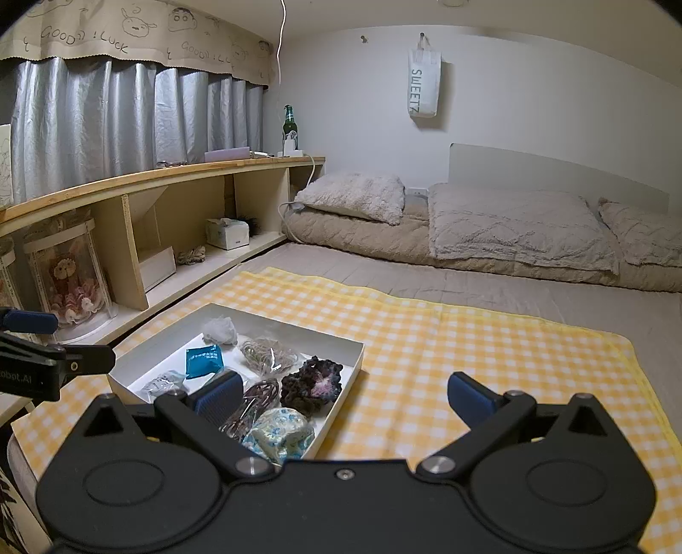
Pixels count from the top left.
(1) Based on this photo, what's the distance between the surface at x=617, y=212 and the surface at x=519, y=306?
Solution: 800 millimeters
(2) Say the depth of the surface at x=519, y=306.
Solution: 714 millimeters
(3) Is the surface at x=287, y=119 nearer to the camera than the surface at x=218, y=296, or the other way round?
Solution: The surface at x=218, y=296
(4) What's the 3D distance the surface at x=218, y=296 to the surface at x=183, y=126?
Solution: 705 millimeters
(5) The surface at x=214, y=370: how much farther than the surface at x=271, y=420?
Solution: 135 millimeters
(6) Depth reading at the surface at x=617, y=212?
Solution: 926 millimeters
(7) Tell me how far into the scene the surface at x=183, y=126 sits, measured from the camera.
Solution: 907 millimeters
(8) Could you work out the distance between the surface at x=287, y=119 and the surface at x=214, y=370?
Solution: 1224 millimeters
